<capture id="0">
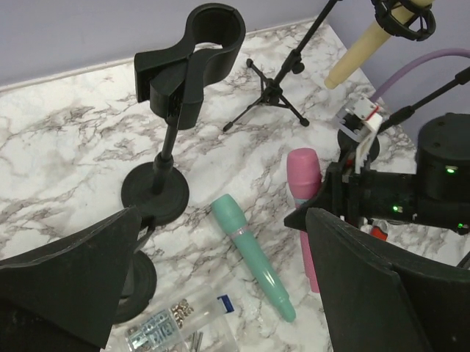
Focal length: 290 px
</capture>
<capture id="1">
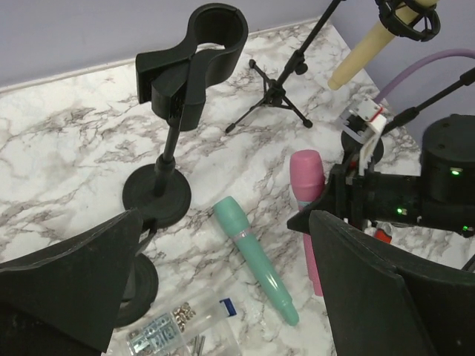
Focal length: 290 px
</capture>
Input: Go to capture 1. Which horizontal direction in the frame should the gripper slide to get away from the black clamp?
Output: left
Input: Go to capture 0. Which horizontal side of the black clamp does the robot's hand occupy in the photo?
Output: left
